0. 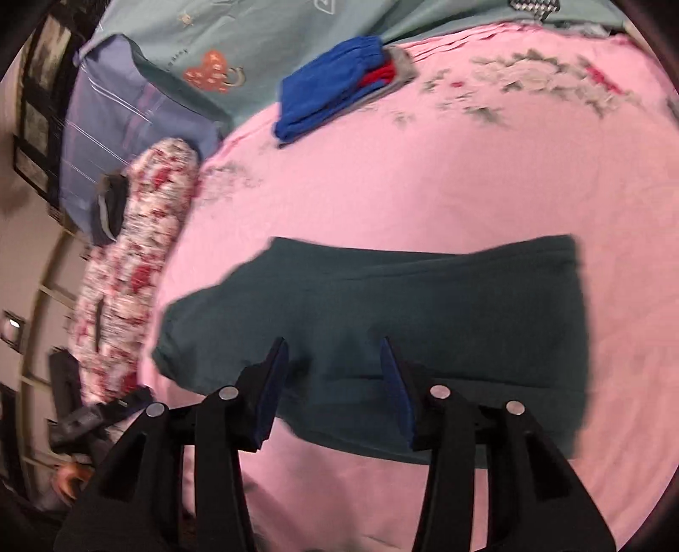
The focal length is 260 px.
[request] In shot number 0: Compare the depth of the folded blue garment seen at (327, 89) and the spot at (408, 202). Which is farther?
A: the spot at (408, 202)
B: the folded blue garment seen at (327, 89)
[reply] B
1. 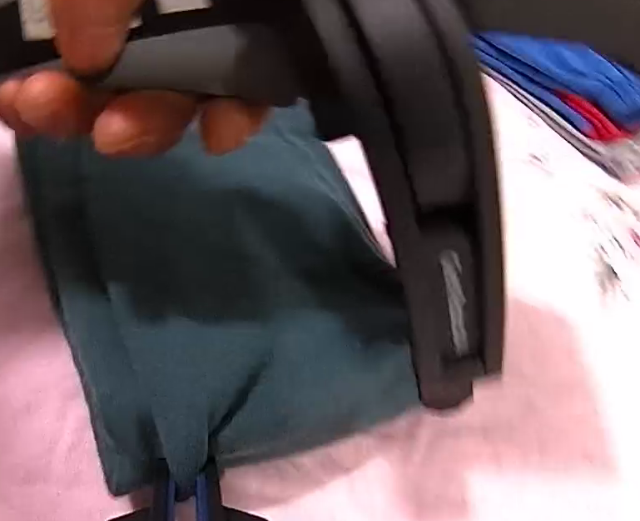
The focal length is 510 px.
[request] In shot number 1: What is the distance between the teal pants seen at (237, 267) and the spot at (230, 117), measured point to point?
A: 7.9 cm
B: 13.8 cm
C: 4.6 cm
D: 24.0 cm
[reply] A
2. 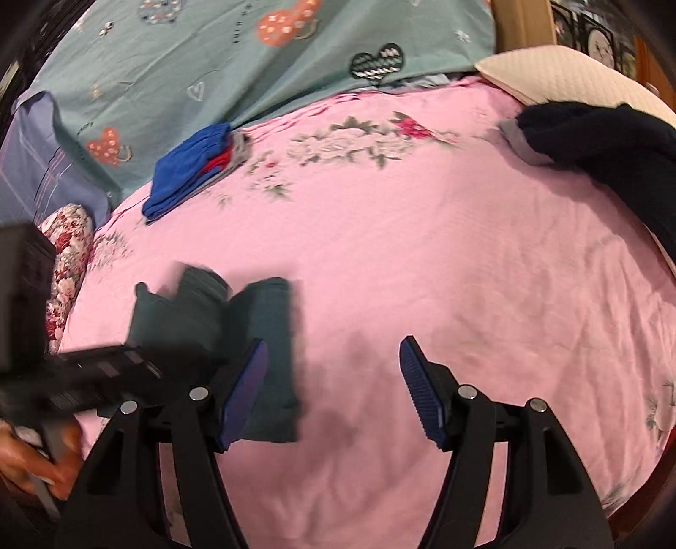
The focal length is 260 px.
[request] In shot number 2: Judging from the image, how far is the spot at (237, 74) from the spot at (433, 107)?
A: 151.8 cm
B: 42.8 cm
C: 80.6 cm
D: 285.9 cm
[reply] B
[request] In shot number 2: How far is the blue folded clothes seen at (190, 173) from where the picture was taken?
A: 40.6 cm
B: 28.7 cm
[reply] A
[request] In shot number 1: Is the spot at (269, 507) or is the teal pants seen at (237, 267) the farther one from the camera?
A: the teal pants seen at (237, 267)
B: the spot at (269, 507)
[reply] A
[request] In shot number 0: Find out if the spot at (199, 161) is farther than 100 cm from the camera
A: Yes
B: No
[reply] B
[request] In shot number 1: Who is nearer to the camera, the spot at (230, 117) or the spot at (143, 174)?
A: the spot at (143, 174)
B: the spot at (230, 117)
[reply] B
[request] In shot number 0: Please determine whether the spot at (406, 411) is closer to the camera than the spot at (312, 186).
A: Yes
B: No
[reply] A
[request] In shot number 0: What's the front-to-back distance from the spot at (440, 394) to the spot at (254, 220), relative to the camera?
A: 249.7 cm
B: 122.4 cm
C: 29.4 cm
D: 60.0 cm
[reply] C
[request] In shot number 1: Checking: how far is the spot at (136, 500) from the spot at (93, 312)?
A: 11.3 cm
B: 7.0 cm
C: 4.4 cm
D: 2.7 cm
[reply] B
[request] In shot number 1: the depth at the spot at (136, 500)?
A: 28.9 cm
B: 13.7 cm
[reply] B
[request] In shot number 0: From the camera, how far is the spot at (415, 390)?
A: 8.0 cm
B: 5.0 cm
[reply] A
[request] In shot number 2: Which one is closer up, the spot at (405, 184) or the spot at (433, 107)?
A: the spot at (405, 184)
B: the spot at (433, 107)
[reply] A
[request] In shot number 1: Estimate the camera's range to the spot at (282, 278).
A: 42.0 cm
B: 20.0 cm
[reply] B
